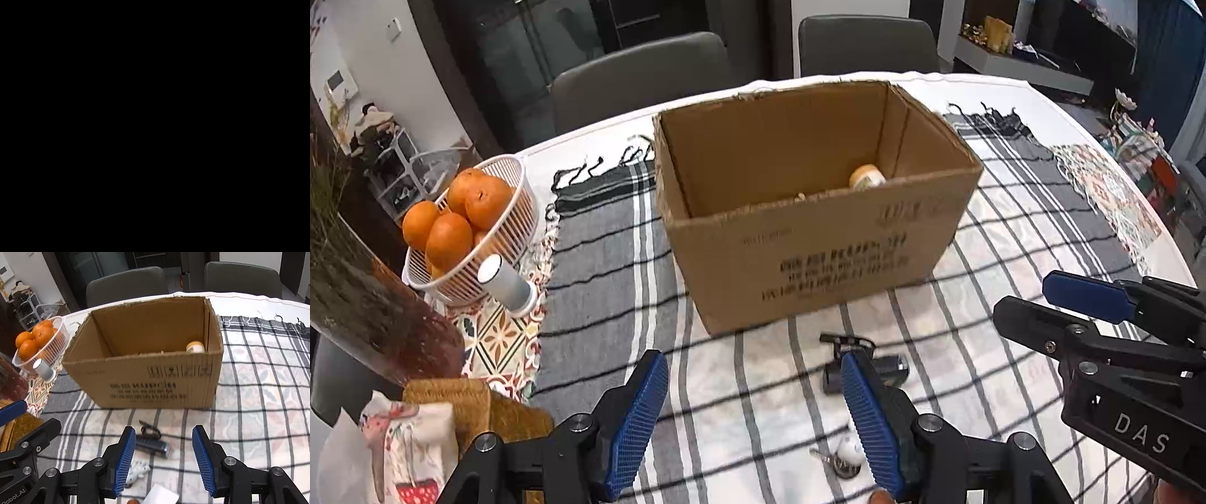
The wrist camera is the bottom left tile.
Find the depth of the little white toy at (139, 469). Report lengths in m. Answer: 0.234 m
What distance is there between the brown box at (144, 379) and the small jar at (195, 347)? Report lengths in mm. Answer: 147 mm
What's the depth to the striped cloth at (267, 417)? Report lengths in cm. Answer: 25.3 cm
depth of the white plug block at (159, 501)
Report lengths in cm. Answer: 19.5 cm
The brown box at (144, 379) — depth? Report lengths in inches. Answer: 9.0 in
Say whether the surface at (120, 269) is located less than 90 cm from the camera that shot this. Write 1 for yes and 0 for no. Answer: 0
